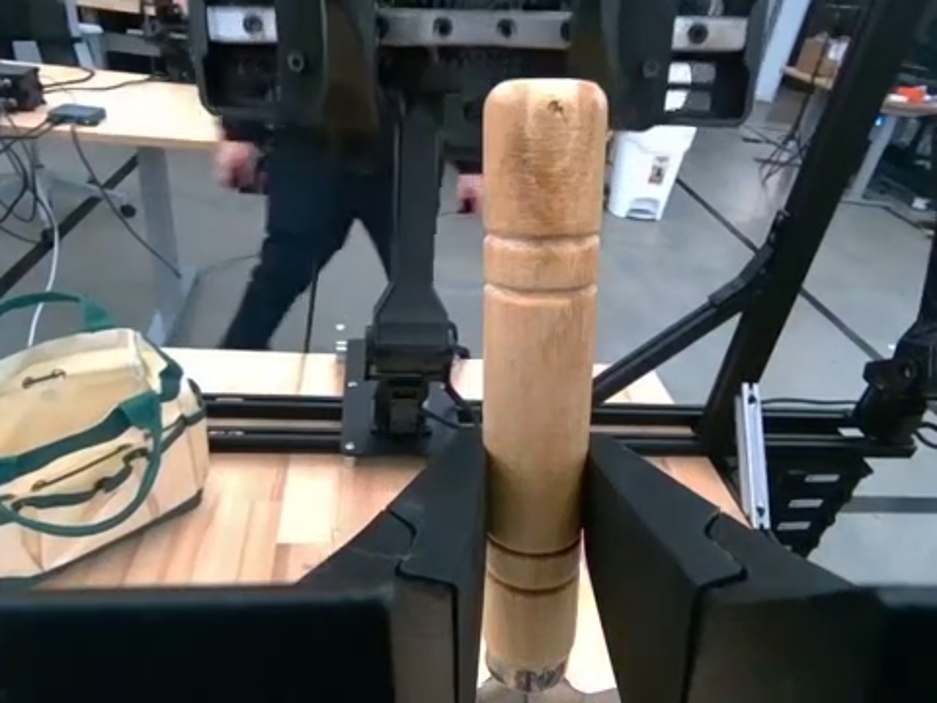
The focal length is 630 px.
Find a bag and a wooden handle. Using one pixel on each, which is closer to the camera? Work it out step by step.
Bag: at (49, 455), depth ≈ 43.0 cm
Wooden handle: at (543, 114), depth ≈ 7.8 cm
Depths: 7.8 < 43.0
Closer to the camera: wooden handle
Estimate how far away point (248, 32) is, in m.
0.199
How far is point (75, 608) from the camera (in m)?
0.035
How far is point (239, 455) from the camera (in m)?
0.644
